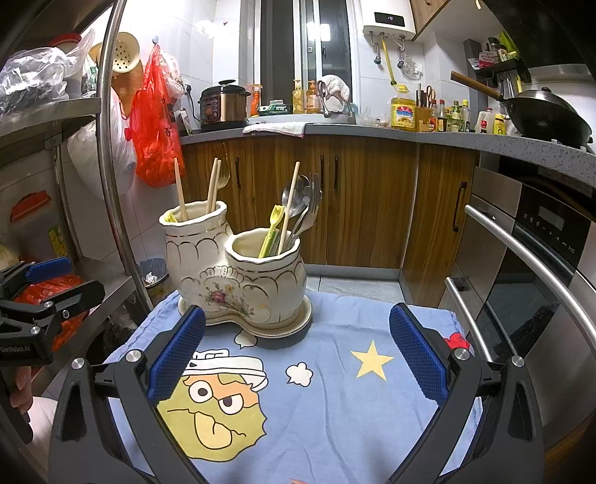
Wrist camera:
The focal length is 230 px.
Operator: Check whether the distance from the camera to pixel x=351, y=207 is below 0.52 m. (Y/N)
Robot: N
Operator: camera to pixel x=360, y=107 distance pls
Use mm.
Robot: 1271
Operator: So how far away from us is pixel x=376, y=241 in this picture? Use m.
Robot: 1.103
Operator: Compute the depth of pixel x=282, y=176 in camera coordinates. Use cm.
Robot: 103.9
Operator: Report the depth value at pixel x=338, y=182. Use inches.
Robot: 39.7
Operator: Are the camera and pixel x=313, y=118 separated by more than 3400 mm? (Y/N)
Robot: N
